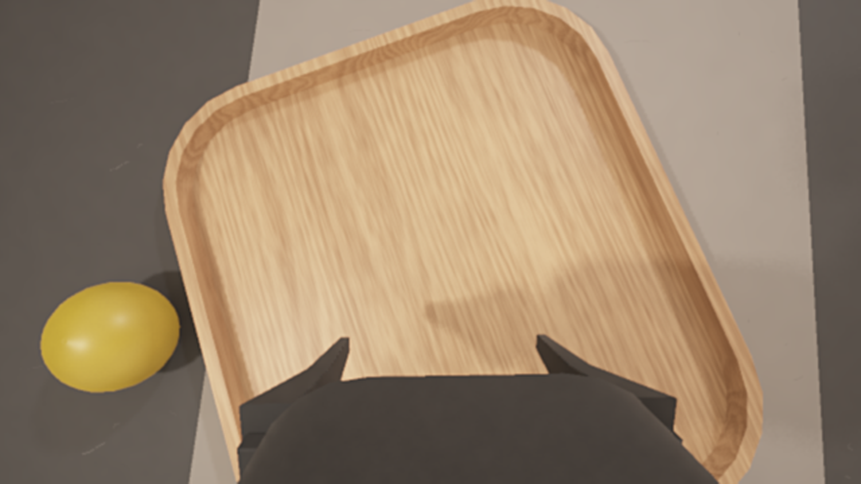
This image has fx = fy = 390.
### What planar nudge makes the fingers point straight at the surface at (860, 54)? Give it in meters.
right: 0.263 metres, up: 0.145 metres

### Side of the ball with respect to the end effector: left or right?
left

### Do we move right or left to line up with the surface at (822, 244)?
right

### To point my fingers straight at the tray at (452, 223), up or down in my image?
up

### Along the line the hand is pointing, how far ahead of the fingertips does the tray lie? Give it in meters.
0.072 metres

